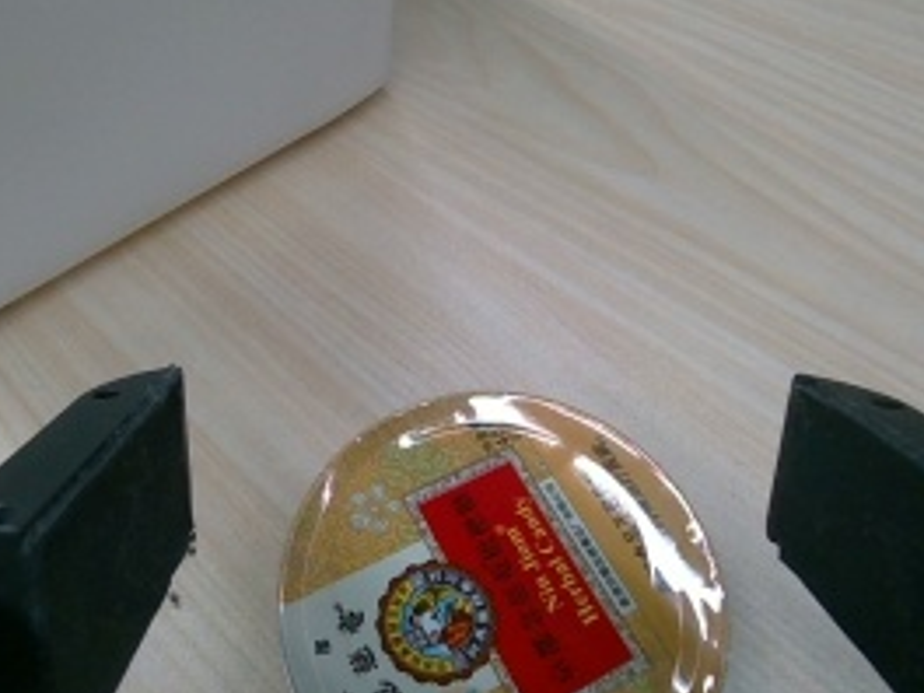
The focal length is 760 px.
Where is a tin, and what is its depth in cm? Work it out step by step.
Pixel: (505, 607)
Edges: (281, 582), (719, 582)
Size in the image = 719 - 281 = 438 px
Actual size ≈ 6.8 cm
Distance = focal length · actual size / size in the image = 760 · 6.8 / 438 = 11.8 cm
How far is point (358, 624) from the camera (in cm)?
11.4
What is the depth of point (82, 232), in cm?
17.0
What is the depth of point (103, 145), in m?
0.16
